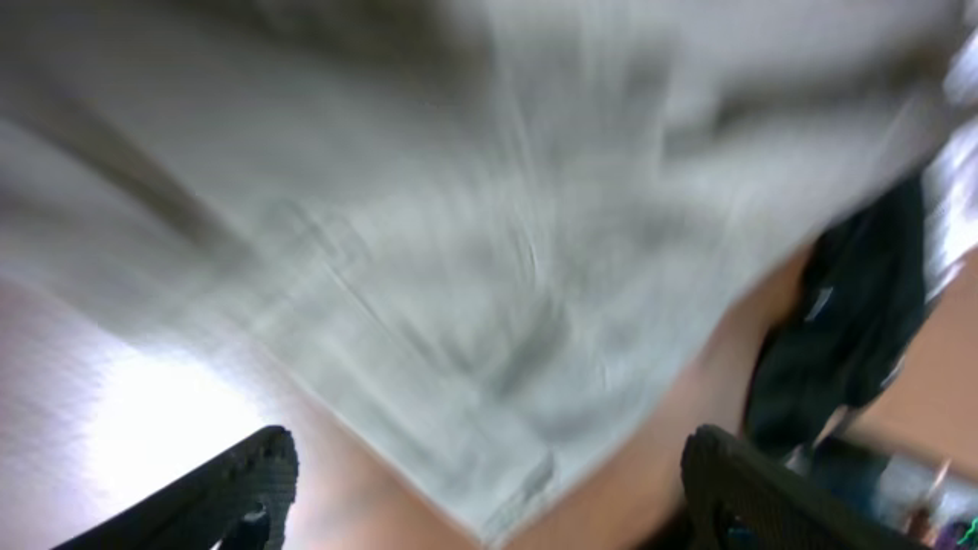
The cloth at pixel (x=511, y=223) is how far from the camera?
Its depth is about 228 mm.
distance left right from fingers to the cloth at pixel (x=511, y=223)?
It's 9 mm right.
